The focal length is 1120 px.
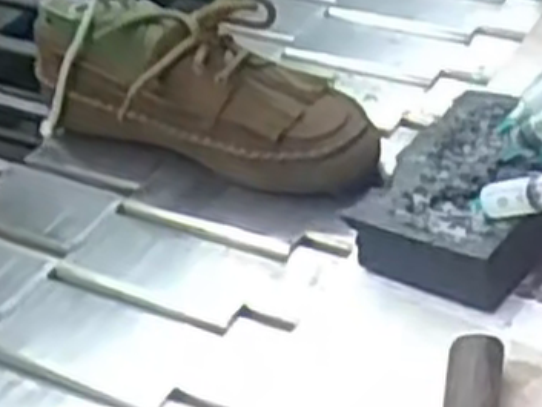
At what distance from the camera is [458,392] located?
0.458 m

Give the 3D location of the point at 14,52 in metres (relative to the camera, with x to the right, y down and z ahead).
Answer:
(-0.198, -0.119, 0.916)

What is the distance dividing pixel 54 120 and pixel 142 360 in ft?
0.799

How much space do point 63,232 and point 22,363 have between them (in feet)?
0.339

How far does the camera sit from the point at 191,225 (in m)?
0.699

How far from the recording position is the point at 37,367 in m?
0.629

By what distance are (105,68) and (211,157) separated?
9.4cm

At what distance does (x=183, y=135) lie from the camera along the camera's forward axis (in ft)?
2.393

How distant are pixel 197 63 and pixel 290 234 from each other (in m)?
0.124

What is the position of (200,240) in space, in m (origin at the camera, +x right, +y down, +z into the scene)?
(-0.041, 0.022, 0.689)

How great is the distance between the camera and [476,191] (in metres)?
0.542

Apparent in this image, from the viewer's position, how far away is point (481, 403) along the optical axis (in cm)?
45.5

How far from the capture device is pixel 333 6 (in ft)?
2.911

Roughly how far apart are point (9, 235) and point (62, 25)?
0.477 ft

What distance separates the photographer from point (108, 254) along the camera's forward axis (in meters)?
0.697

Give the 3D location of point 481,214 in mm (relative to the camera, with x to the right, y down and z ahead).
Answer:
(100, 5, 527)

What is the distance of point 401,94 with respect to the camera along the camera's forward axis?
2.582ft

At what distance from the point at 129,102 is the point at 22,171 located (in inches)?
3.71
